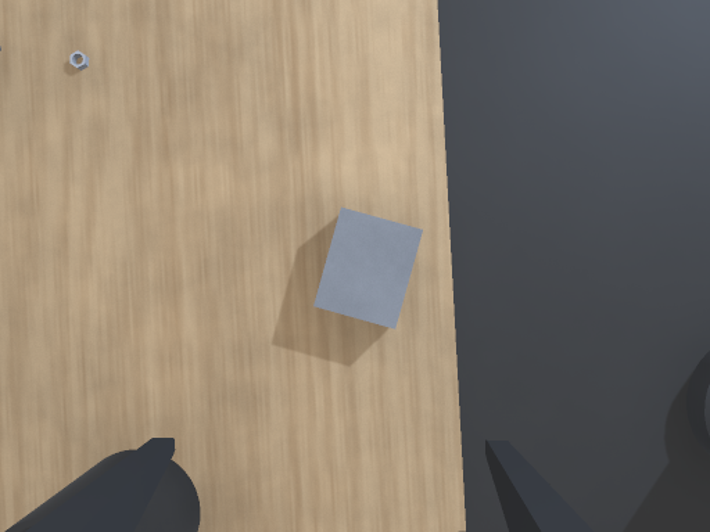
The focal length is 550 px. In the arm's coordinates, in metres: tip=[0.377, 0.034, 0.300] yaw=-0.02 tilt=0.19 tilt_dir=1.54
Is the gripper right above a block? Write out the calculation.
Block: pixel (368, 268)
Where the gripper would land: (352, 336)
Gap right in the picture ≈ 0.010 m
Gap up in the picture ≈ 0.043 m
Picture right, in the arm's axes = (cos(yaw), sin(yaw)) = (cos(-0.02), sin(-0.02)) = (1.000, -0.020)
Picture up, in the arm's axes = (-sin(yaw), cos(yaw)) = (0.020, 1.000)
Move = gap right × picture right + gap up × picture up = 0.010 × (1.000, -0.020) + 0.043 × (0.020, 1.000) = (0.011, 0.043) m
Target = tip + move = (0.377, 0.034) + (0.011, 0.043) = (0.388, 0.077) m
Distance to move = √(0.011² + 0.043²) = 0.044 m
Lined up (within 0.02 m)? 0.044 ≥ 0.02, so no
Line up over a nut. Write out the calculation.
Nut: pixel (75, 57)
Where the gripper would land: (352, 336)
Gap right in the picture ≈ -0.177 m
Gap up in the picture ≈ 0.179 m
Picture right, in the arm's axes = (cos(yaw), sin(yaw)) = (cos(-0.02), sin(-0.02)) = (1.000, -0.020)
Picture up, in the arm's axes = (-sin(yaw), cos(yaw)) = (0.020, 1.000)
Move = gap right × picture right + gap up × picture up = -0.177 × (1.000, -0.020) + 0.179 × (0.020, 1.000) = (-0.173, 0.183) m
Target = tip + move = (0.377, 0.034) + (-0.173, 0.183) = (0.204, 0.217) m
Distance to move = √((-0.173)² + 0.183²) = 0.252 m
Lined up before moving (within 0.02 m)? 0.252 ≥ 0.02, so no
